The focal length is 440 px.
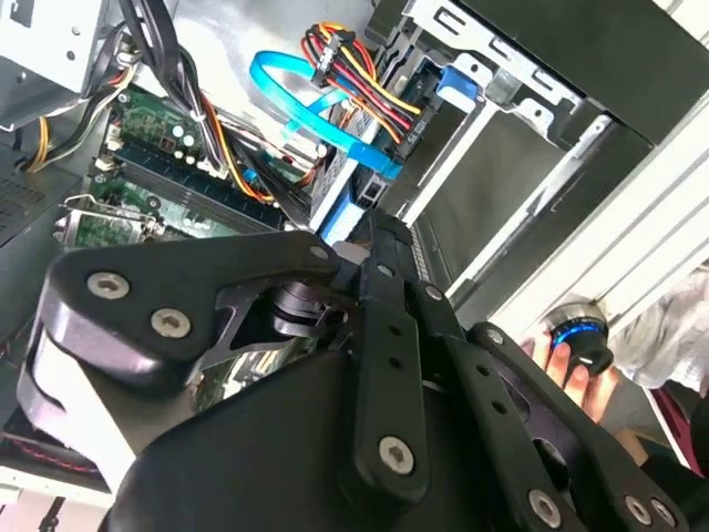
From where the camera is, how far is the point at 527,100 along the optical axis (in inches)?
7.36

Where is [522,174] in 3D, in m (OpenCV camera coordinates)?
(0.098, -0.051, 0.251)

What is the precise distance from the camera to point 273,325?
0.350 feet

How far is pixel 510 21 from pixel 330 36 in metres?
0.07

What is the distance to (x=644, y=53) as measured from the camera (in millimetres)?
164

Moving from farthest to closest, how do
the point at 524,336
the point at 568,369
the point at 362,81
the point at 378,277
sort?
1. the point at 524,336
2. the point at 568,369
3. the point at 362,81
4. the point at 378,277

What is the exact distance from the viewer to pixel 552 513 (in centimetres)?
6.6

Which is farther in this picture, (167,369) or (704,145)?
(704,145)

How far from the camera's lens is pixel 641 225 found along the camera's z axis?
0.41 meters

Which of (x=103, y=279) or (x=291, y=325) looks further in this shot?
(x=291, y=325)

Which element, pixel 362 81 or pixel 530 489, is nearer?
pixel 530 489

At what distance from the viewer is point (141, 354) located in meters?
0.06

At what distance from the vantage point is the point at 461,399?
0.09 m

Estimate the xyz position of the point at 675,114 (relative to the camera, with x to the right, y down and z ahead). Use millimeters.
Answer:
(132, -61, 177)

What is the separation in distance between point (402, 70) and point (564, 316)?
1.168ft

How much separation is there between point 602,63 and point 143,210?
33.8 cm

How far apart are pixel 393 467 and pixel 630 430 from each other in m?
2.41

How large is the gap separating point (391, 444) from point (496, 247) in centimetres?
17.0

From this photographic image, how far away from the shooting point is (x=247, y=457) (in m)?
0.06

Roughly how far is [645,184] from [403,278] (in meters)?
0.36

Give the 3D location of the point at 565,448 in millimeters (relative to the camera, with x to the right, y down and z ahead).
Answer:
(47, 40, 95)

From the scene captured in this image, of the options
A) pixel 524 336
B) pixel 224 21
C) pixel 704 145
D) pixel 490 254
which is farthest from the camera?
pixel 524 336

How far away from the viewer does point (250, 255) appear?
97 millimetres
